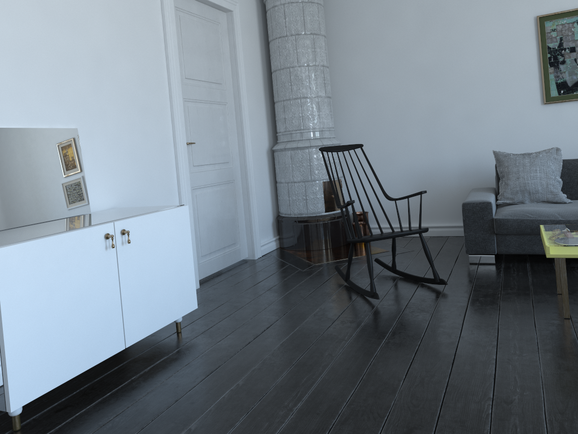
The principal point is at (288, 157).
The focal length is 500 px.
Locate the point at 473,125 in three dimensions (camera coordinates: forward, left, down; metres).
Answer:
(4.86, -1.80, -0.32)

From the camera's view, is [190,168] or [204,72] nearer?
[190,168]

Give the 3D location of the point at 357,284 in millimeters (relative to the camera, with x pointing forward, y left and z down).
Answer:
(3560, -491, 908)

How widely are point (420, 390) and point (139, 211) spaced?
17.2 ft

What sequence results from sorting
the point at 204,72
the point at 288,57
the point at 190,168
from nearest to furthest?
the point at 190,168, the point at 204,72, the point at 288,57

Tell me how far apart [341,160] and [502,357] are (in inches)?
121

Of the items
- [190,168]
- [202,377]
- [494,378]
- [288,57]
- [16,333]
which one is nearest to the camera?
[16,333]

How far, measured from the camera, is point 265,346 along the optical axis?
101 inches

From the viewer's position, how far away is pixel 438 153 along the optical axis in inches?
197

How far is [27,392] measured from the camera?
1.91 metres

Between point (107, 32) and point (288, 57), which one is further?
point (288, 57)

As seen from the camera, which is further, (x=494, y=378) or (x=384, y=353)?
(x=384, y=353)

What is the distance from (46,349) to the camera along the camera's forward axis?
2.00 meters

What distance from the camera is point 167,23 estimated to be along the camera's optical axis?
3.76m

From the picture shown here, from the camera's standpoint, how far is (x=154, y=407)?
2034 millimetres

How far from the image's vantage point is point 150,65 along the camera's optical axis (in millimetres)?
3573

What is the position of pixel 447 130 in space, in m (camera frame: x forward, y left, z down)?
(4.96, -1.58, -0.27)

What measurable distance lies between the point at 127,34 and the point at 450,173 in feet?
10.8

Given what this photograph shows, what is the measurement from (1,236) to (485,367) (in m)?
5.21

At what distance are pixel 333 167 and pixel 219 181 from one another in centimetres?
122

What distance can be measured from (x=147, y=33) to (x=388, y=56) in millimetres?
2603

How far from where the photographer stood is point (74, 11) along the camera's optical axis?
2975 mm

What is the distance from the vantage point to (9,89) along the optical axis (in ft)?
8.38
